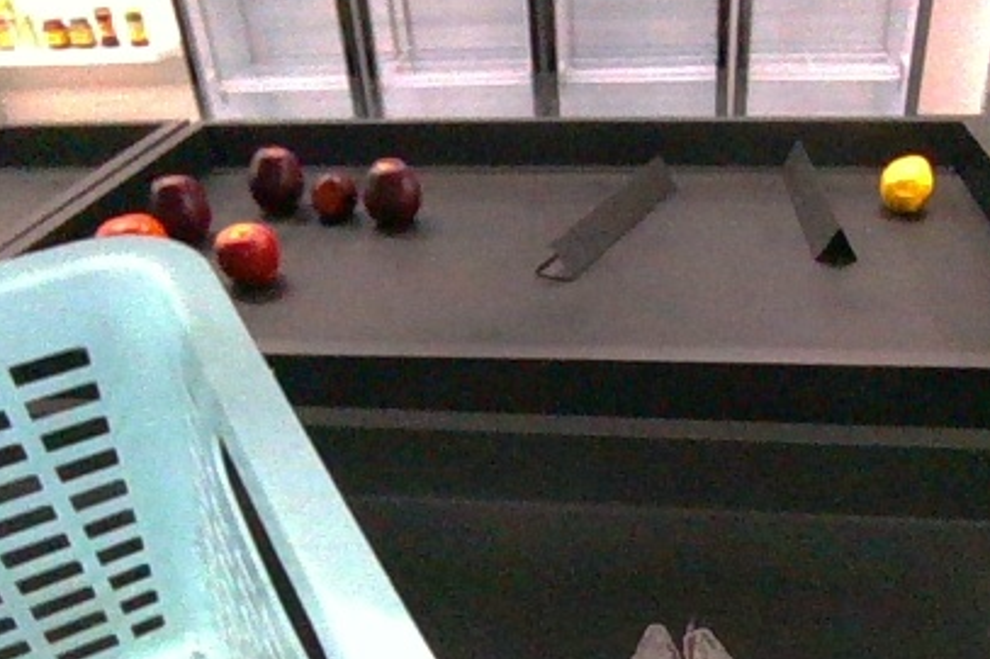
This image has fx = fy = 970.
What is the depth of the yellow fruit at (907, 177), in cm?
128.8
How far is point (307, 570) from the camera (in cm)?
23.0
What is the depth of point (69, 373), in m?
0.337
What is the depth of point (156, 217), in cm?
122.5
